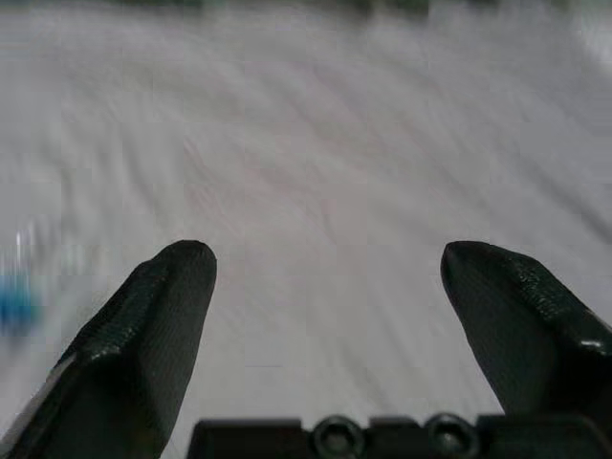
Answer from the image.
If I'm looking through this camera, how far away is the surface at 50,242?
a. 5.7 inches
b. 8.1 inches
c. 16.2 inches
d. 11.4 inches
c
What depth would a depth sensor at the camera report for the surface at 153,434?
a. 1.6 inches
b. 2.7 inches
b
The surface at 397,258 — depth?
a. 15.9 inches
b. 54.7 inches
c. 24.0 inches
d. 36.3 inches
a
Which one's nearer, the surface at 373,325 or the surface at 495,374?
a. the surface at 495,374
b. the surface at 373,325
a
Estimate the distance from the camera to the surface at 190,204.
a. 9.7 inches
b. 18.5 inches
b
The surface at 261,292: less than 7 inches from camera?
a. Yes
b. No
b
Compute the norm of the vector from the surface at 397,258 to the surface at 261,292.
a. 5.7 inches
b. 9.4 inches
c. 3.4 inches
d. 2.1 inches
a
